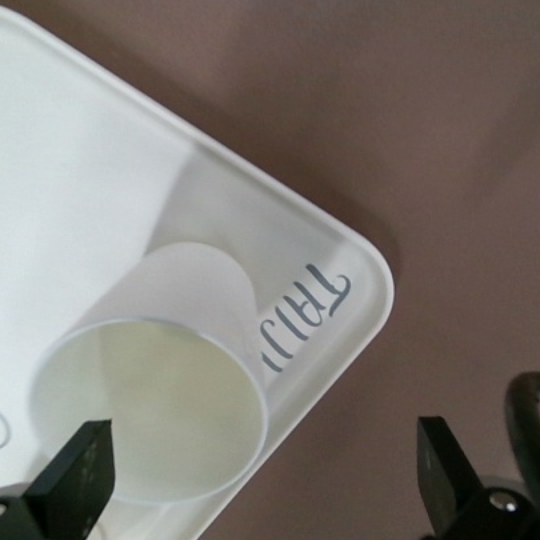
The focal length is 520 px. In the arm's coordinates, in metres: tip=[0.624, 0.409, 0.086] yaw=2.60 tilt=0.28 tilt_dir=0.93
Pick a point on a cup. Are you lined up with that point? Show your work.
Cup: pixel (206, 439)
Where the gripper would land: (265, 417)
Gap right in the image ≈ -0.023 m
Gap up in the image ≈ -0.020 m
Image right, in the arm's axes = (cos(yaw), sin(yaw)) = (cos(2.60), sin(2.60)) = (-0.857, 0.516)
Image up, in the arm's axes = (-sin(yaw), cos(yaw)) = (-0.516, -0.857)
Move = gap right × image right + gap up × image up = -0.023 × (-0.857, 0.516) + (-0.020) × (-0.516, -0.857) = (0.030, 0.005) m
Target = tip + move = (0.624, 0.409) + (0.030, 0.005) = (0.654, 0.414) m
Length of the move = √(0.030² + 0.005²) = 0.030 m
Lined up (within 0.02 m)? 0.030 ≥ 0.02, so no
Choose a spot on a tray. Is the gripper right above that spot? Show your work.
Tray: pixel (27, 175)
Where the gripper would land: (265, 417)
Gap right in the image ≈ -0.107 m
Gap up in the image ≈ 0.059 m
Image right, in the arm's axes = (cos(yaw), sin(yaw)) = (cos(2.60), sin(2.60)) = (-0.857, 0.516)
Image up, in the arm's axes = (-sin(yaw), cos(yaw)) = (-0.516, -0.857)
Move = gap right × image right + gap up × image up = -0.107 × (-0.857, 0.516) + 0.059 × (-0.516, -0.857) = (0.061, -0.106) m
Target = tip + move = (0.624, 0.409) + (0.061, -0.106) = (0.685, 0.303) m
Length of the move = √(0.061² + (-0.106)²) = 0.122 m
Lined up (within 0.02 m)? 0.122 ≥ 0.02, so no
